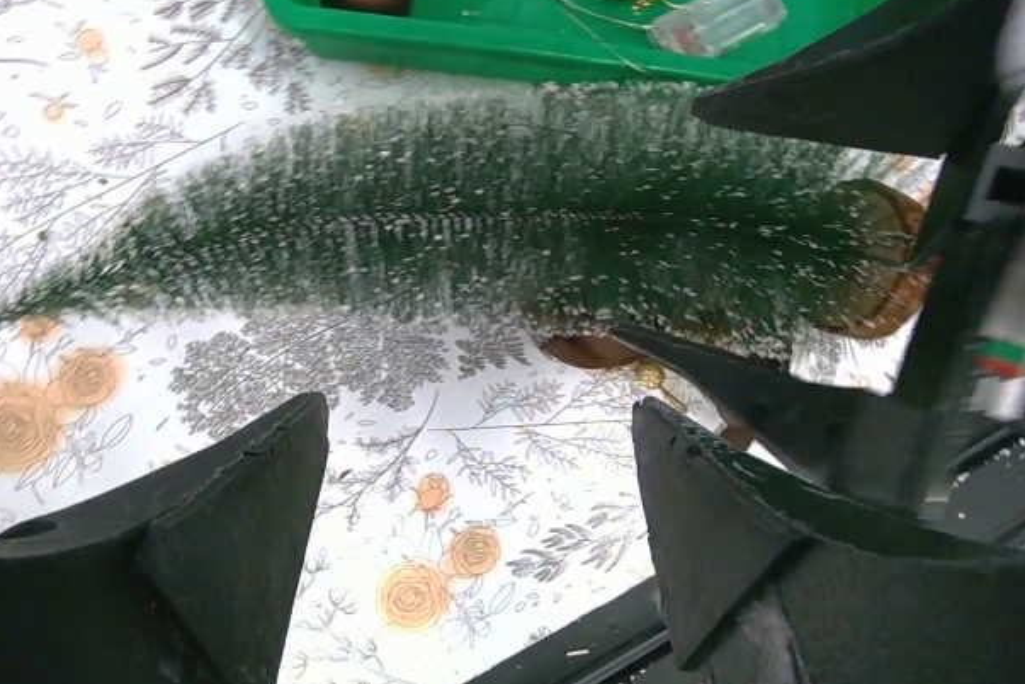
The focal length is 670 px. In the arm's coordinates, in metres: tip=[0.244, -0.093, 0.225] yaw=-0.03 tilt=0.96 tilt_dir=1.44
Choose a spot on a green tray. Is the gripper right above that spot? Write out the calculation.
Green tray: pixel (498, 51)
Spot straight below the gripper: (420, 390)
Error right in the image ≈ 0.031 m
Error up in the image ≈ 0.164 m
Image right, in the arm's axes = (cos(yaw), sin(yaw)) = (cos(-0.03), sin(-0.03)) = (1.000, -0.030)
Image up, in the arm's axes = (-sin(yaw), cos(yaw)) = (0.030, 1.000)
Move = error right * image right + error up * image up = 0.031 * (1.000, -0.030) + 0.164 * (0.030, 1.000) = (0.036, 0.163) m
Goal = tip + move = (0.244, -0.093) + (0.036, 0.163) = (0.280, 0.070) m
Distance to move = sqrt(0.036^2 + 0.163^2) = 0.167 m
Lined up (within 0.02 m)? 0.167 >= 0.02, so no
